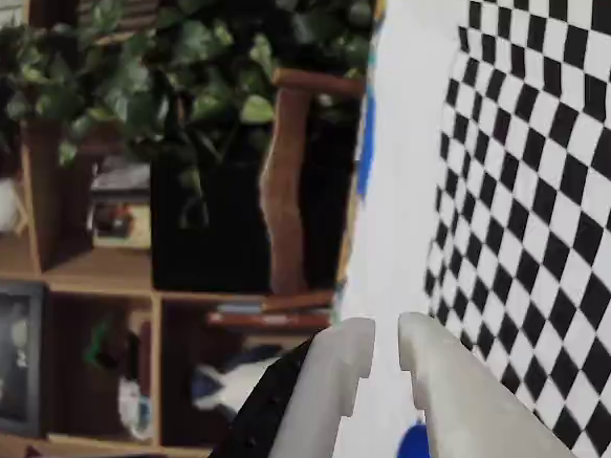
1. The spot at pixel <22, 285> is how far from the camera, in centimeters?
The depth is 140.2 cm.
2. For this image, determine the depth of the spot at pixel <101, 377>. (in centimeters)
Roughly 155.8 cm from the viewpoint.
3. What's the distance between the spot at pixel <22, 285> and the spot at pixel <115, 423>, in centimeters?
The distance is about 51.4 cm.
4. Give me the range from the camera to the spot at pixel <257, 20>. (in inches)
38.3 in or so.
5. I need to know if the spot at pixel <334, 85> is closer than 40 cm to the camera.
No
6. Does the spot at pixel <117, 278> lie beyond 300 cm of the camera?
No
